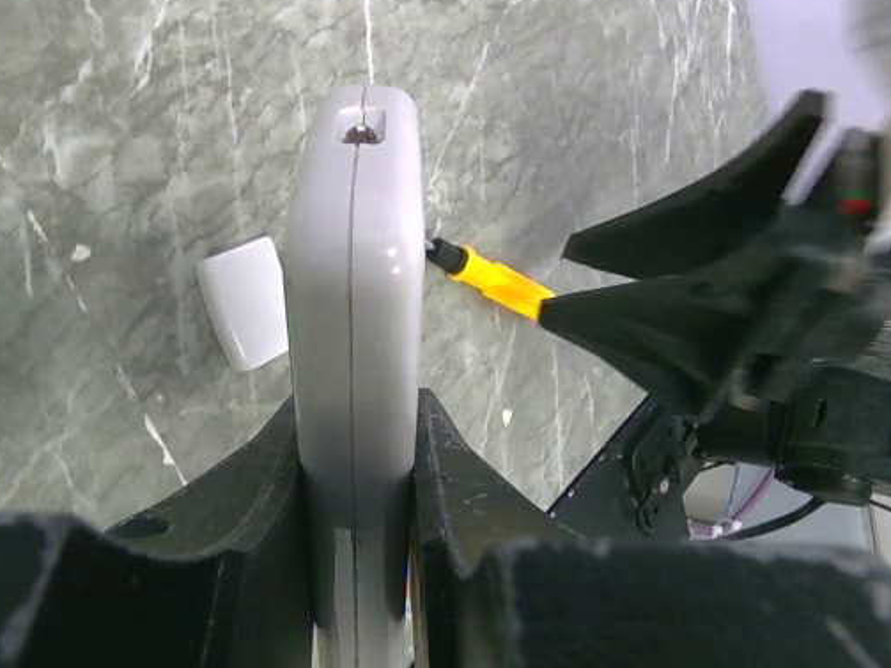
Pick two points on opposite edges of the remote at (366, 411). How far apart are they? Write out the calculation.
True span ≈ 1.6 cm
Opposite edges: (296, 411), (417, 411)
Span in pixels = 417 − 296 = 121 px
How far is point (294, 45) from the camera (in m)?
0.302
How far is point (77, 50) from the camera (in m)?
0.245
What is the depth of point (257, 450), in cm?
10.4
